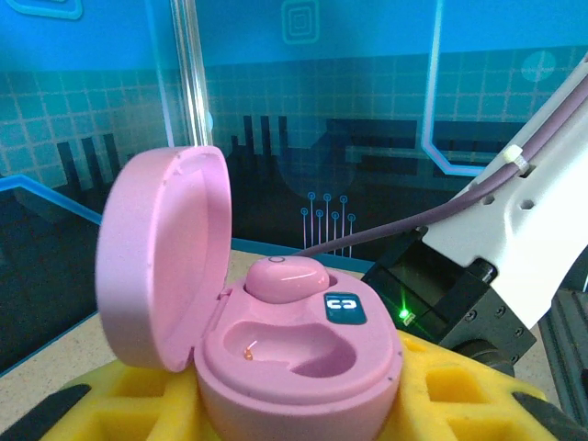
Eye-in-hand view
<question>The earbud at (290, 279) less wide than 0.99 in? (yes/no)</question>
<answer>yes</answer>
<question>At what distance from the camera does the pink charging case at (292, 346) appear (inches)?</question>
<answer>2.6</answer>
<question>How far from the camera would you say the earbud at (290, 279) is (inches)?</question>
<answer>3.1</answer>
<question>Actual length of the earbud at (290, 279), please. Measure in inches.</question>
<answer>0.8</answer>
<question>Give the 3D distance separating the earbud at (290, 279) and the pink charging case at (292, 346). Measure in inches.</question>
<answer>0.6</answer>
